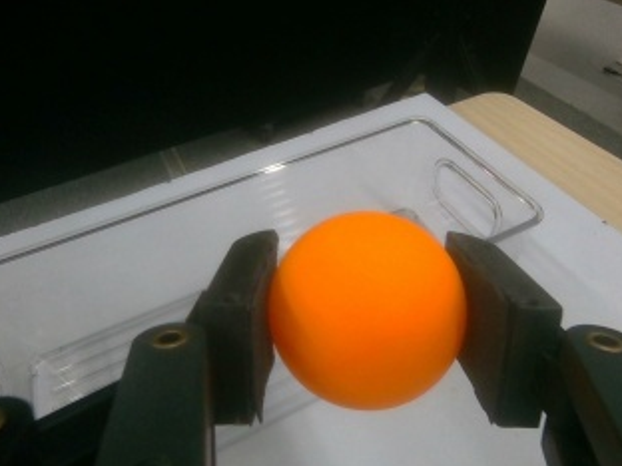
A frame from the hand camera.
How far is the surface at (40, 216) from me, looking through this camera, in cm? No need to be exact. That's 132 centimetres.
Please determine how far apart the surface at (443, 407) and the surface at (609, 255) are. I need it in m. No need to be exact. About 0.15 metres, straight-line.
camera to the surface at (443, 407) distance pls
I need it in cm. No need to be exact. Somewhere near 21 centimetres.
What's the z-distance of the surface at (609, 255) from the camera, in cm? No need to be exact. I'd estimate 27 centimetres.
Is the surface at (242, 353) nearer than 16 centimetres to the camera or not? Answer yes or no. Yes
